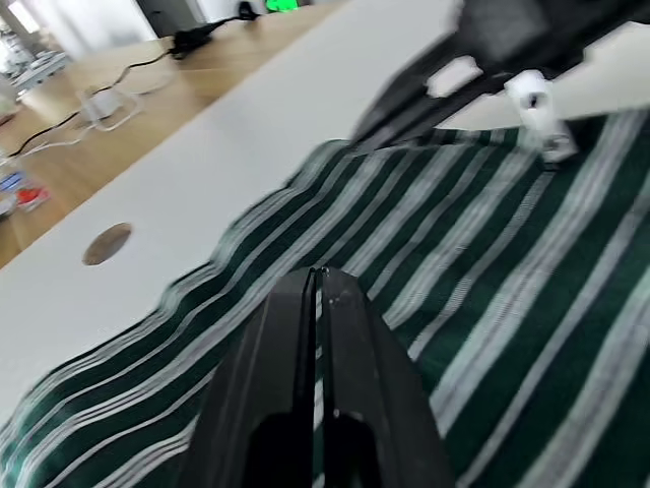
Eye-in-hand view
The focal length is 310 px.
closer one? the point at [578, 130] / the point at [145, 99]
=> The point at [578, 130].
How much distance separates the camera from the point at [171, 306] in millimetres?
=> Approximately 201 millimetres.
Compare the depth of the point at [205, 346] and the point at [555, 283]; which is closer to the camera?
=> The point at [555, 283].
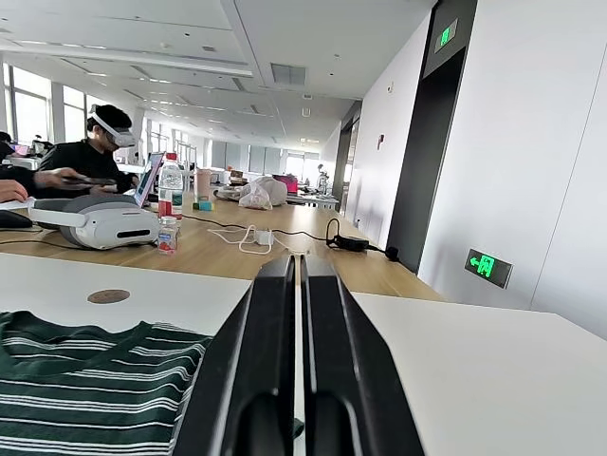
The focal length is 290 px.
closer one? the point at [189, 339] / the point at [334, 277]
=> The point at [334, 277].
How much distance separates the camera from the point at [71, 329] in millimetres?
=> Approximately 308 millimetres.
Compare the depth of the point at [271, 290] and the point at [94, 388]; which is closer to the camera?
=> The point at [271, 290].
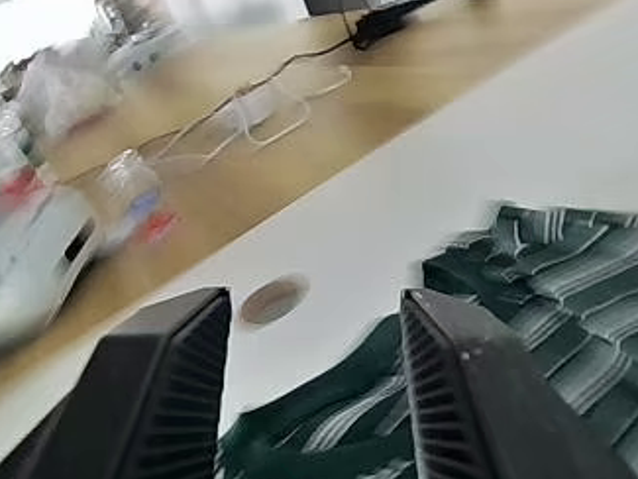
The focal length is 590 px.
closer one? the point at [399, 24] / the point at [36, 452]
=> The point at [36, 452].
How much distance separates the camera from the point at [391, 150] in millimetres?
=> Approximately 526 millimetres.
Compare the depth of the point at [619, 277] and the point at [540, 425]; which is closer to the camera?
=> The point at [540, 425].
